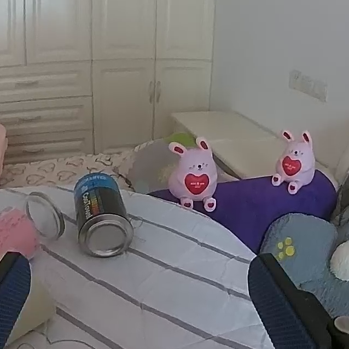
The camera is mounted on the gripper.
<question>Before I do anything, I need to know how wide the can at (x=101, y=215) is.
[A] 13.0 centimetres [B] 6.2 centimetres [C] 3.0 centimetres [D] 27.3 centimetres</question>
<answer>[B] 6.2 centimetres</answer>
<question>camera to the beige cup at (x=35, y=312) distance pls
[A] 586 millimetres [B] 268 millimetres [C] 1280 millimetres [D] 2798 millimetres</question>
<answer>[B] 268 millimetres</answer>
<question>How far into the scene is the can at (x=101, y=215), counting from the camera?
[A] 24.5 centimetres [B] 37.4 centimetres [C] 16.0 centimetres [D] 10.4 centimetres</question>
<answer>[B] 37.4 centimetres</answer>
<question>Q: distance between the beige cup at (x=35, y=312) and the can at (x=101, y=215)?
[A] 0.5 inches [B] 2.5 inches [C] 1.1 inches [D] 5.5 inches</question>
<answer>[D] 5.5 inches</answer>
